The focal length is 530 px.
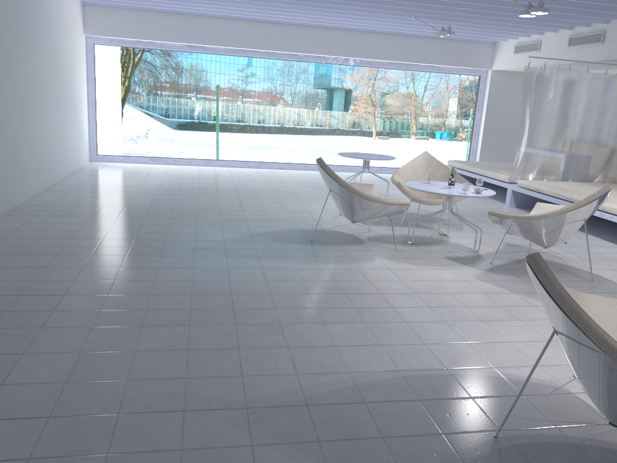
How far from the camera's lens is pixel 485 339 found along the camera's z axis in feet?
9.85

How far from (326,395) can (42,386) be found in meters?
1.20

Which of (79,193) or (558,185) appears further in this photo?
(558,185)

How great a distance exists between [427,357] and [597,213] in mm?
3914

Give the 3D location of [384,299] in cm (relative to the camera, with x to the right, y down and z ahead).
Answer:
(50, 45, 351)

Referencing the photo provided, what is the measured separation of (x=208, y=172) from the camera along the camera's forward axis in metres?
8.64

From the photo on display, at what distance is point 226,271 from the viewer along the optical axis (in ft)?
12.6

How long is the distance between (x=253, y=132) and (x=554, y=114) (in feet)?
19.3

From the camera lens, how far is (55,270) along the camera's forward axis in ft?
11.9

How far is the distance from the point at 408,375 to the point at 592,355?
958mm

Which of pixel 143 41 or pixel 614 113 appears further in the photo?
pixel 143 41

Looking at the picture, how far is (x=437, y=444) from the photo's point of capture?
203 centimetres

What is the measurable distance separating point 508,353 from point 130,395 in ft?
6.26

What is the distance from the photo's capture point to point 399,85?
1131cm

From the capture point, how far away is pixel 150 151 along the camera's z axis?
1069cm

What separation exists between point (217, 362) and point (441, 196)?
414 centimetres

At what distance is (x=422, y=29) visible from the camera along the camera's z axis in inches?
339

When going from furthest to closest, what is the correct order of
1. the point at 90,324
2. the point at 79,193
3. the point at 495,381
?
the point at 79,193
the point at 90,324
the point at 495,381

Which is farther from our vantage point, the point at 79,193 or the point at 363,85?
the point at 363,85

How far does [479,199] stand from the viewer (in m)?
7.77

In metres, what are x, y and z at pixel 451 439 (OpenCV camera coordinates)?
(0.55, 0.80, 2.07)

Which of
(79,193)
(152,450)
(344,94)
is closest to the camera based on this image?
(152,450)

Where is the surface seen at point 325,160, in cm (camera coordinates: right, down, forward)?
(35, -151, 1140)
